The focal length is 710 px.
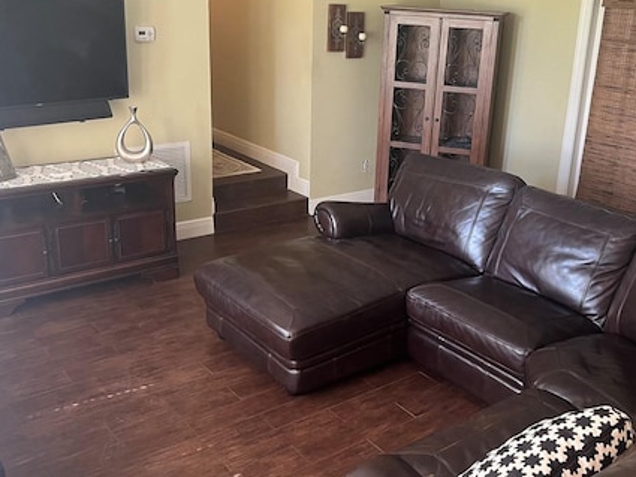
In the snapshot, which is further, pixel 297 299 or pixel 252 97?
pixel 252 97

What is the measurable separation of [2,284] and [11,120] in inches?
37.4

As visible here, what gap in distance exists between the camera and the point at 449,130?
5.63m

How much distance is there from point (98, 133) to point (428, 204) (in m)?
2.19

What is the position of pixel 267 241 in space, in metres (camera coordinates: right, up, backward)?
(-0.38, -0.02, -5.33)

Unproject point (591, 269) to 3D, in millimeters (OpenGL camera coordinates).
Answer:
(1267, -146, -3196)

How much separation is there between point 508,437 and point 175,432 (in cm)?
150

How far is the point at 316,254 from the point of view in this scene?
12.3 ft

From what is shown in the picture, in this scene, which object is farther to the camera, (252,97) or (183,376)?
(252,97)

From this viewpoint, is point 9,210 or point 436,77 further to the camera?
point 436,77

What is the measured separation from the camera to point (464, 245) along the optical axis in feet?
12.5

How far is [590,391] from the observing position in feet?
8.27

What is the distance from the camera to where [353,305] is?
3.32 meters

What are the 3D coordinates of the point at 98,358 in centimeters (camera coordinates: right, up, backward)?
(-111, -61, -369)

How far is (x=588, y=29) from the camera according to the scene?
4902 mm

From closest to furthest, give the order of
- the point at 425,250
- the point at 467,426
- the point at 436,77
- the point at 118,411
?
the point at 467,426 → the point at 118,411 → the point at 425,250 → the point at 436,77

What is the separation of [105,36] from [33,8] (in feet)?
1.40

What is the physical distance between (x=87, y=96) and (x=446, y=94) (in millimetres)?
2660

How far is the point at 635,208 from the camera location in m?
4.93

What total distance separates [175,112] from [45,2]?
3.62 ft

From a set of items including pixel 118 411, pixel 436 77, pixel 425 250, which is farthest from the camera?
pixel 436 77

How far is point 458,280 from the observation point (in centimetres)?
359

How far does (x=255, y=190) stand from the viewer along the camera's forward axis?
229 inches
